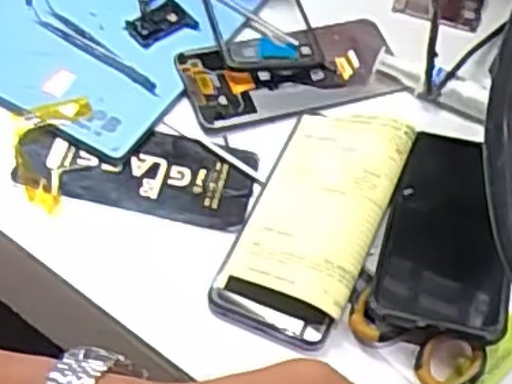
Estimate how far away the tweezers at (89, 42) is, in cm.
57.8
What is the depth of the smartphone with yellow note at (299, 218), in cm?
50.8
